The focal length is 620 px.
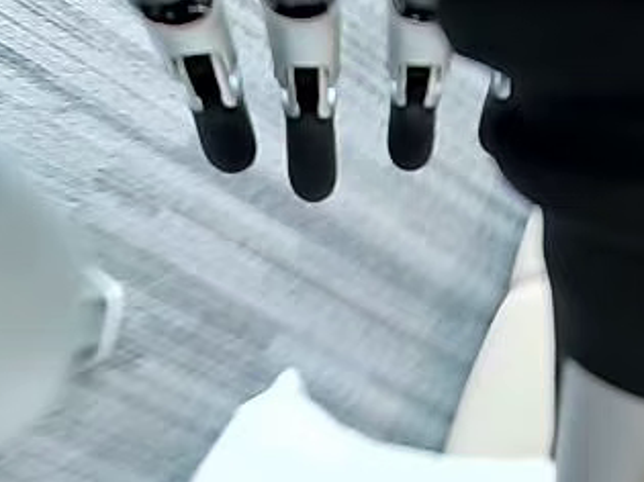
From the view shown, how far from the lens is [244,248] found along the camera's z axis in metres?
0.636

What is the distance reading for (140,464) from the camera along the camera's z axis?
552 mm

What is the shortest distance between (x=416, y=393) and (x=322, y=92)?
1.806ft

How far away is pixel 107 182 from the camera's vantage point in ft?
1.971

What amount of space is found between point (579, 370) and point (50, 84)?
62.0 cm

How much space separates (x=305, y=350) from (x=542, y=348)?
241 millimetres

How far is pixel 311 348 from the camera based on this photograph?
63.6 centimetres

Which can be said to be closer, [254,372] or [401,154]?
[401,154]

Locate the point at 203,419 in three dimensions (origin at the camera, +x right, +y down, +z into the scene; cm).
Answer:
(-10.9, 16.7, 58.1)

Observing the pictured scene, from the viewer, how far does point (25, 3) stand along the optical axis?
61.3cm

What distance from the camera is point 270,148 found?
26.48 inches

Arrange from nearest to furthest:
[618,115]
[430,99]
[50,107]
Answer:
[618,115] → [430,99] → [50,107]

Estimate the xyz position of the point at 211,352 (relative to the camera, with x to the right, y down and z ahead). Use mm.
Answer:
(-104, 107, 599)

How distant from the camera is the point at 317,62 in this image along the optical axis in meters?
0.160

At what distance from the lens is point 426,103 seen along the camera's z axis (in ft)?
0.548

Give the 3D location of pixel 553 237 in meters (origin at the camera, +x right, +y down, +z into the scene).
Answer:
(0.025, 0.000, 0.066)

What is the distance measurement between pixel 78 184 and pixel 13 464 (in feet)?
0.805

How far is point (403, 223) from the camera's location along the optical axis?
2.329 ft

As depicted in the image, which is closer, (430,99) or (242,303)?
(430,99)

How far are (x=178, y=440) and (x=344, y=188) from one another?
312 millimetres

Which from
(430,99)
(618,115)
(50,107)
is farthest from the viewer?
(50,107)

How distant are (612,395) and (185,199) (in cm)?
58.5

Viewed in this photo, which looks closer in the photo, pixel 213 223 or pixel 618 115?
pixel 618 115
